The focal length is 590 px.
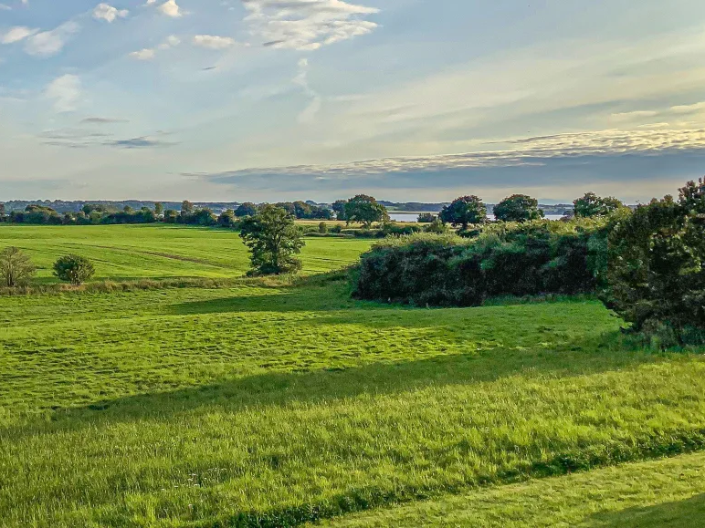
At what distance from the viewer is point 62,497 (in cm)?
1016

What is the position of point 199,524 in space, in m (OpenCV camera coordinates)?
(-2.36, 4.03, 9.10)

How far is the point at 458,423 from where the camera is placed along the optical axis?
13269 millimetres

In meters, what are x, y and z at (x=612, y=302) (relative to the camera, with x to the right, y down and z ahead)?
(10.62, 1.57, 24.45)

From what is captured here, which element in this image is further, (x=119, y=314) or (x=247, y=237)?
(x=247, y=237)

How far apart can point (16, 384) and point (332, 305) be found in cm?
2753

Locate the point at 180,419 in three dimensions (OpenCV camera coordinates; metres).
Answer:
(-4.45, 4.01, 15.21)

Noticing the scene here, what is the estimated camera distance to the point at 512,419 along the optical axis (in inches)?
528

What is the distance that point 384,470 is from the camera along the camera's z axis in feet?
35.4

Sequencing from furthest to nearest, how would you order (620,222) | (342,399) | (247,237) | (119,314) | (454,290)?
(247,237) > (454,290) > (119,314) > (620,222) > (342,399)

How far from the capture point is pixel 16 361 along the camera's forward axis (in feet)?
74.8

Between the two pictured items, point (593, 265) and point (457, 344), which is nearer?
point (457, 344)

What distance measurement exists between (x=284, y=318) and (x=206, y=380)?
526 inches

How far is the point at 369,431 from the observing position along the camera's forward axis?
42.5ft

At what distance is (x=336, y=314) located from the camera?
36362 mm

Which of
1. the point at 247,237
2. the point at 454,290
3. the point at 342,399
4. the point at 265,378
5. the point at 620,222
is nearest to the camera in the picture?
the point at 342,399

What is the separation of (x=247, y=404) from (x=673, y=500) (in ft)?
36.2

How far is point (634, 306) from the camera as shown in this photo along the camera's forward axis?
23.1 metres

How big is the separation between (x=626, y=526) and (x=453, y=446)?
174 inches

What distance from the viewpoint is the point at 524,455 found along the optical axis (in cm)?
1141

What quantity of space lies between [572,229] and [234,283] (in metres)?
30.3

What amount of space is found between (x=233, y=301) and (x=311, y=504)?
3794 centimetres

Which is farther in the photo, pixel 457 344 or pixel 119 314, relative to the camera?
pixel 119 314
